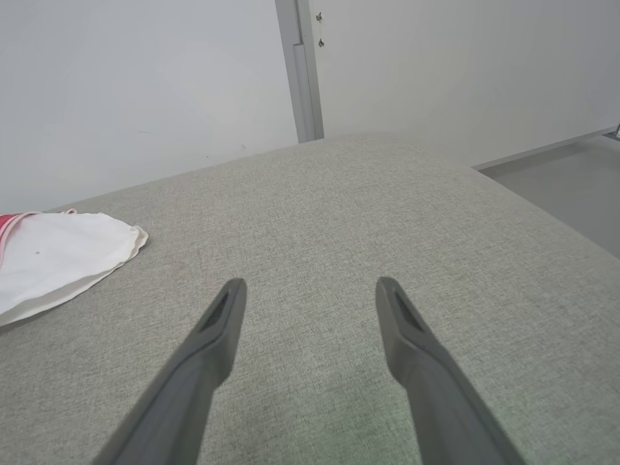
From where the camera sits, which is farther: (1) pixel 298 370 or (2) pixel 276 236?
(2) pixel 276 236

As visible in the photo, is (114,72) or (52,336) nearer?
(52,336)

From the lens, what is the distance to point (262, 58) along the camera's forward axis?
50.4cm

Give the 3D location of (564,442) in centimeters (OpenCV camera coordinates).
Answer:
(11.0, 9.0, 13.5)

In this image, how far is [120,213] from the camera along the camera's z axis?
30.9 cm

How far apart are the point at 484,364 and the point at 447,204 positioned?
0.146 metres

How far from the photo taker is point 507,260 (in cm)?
21.8

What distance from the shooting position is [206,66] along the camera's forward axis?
48.1 cm

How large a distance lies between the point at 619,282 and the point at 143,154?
1.935 ft

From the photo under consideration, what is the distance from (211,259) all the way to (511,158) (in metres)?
0.944

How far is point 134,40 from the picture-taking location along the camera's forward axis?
0.430 metres

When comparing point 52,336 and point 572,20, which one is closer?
point 52,336

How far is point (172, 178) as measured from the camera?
0.370 meters

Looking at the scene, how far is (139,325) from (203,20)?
1.453 feet

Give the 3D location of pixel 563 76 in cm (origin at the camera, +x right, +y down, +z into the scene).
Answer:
(64.0, -39.4, 79.7)

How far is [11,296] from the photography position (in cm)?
19.9

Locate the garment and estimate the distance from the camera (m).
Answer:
(33, 265), 0.233 m

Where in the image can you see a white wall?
[84,97]

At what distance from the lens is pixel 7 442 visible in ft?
0.490
